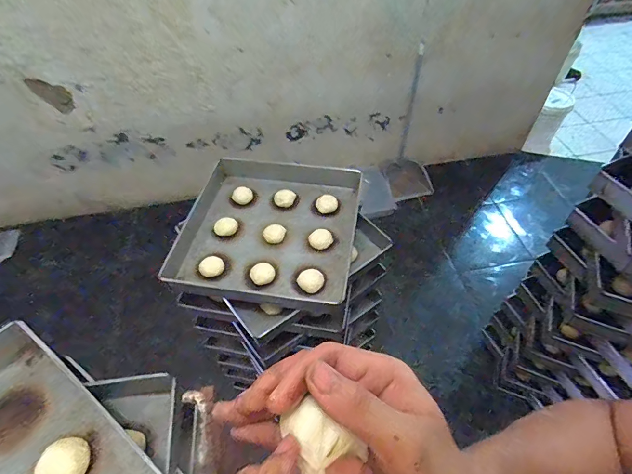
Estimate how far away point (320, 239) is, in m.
0.928
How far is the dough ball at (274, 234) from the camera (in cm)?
95.8
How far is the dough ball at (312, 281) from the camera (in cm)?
87.0
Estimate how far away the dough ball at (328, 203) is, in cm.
101.6
